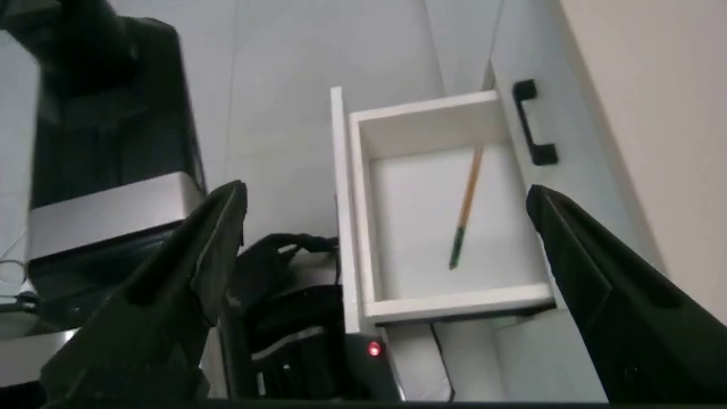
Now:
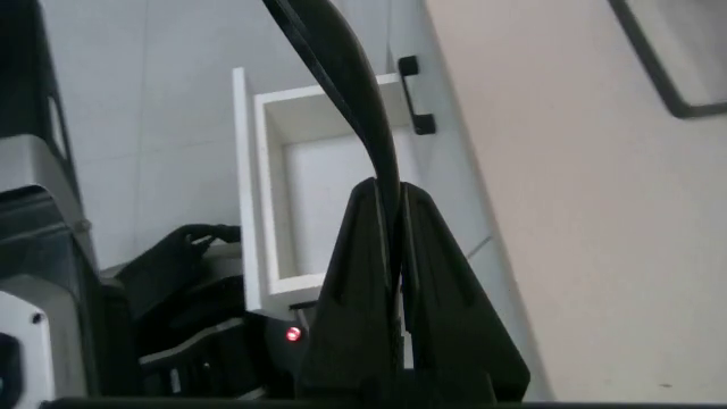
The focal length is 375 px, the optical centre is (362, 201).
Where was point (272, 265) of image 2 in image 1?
[367, 287]
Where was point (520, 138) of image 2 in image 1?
[699, 187]
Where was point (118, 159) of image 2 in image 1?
[208, 165]
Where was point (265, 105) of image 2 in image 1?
[360, 122]
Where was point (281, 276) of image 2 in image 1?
[375, 299]
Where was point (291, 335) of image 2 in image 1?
[373, 350]
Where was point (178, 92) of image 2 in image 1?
[263, 102]
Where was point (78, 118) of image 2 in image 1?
hidden
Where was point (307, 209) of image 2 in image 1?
[395, 227]
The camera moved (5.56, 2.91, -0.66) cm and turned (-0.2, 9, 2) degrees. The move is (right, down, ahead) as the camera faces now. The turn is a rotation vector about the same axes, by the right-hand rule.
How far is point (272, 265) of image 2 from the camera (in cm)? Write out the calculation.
Same point in image 1: (367, 287)
Lens distortion: small
Without the rotation = (367, 287) rotated by (0.2, -9, -2) degrees = (311, 287)
Disparity in x = 311 - 272 = 39 px
Pixels from centre = 311 - 362 = -51 px
Depth = (focal length * move right - pixels from centre * move ahead) / disparity = (375 * 5.56 - (-51) * (-0.66)) / 39 = (2085 - 33.66) / 39 = 2051.34 / 39 = 52.6 cm
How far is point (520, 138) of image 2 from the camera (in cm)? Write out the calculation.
Same point in image 1: (699, 187)
Lens distortion: small
Without the rotation = (699, 187) rotated by (0.2, -9, -2) degrees = (604, 178)
Disparity in x = 604 - 520 = 84 px
Pixels from centre = 604 - 362 = 242 px
Depth = (focal length * move right - pixels from centre * move ahead) / disparity = (375 * 5.56 - 242 * (-0.66)) / 84 = (2085 - (-159.72)) / 84 = 2244.72 / 84 = 26.7 cm
